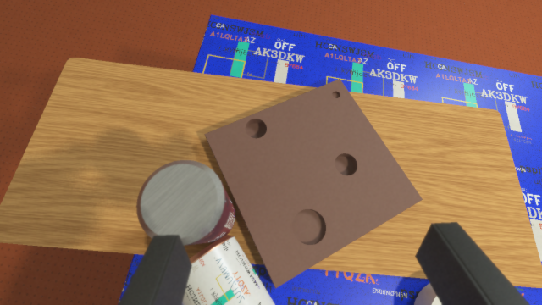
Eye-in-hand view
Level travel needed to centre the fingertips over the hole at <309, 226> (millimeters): 44
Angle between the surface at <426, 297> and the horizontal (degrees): 90
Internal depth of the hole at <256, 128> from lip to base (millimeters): 12
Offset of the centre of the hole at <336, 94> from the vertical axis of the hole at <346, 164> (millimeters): 97
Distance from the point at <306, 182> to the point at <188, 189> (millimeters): 158
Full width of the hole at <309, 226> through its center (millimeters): 37
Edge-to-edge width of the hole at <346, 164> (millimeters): 28
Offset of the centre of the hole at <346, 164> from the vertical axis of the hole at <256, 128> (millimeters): 117
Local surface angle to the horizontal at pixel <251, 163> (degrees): 0
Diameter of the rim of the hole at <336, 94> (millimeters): 11
